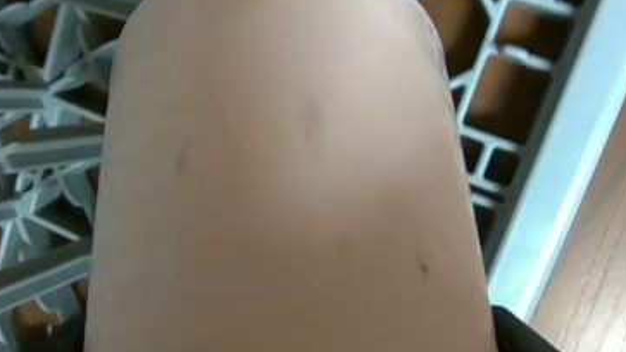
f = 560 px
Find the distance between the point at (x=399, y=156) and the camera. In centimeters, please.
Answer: ~8.6cm
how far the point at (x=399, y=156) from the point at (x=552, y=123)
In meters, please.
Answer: ~0.118m
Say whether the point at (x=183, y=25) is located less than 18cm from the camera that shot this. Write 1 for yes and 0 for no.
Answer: 1
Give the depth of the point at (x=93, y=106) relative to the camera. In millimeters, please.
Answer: ~241mm
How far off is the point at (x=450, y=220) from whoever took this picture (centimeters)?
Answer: ~9.0cm
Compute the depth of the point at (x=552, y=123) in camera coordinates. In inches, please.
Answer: ~7.2in
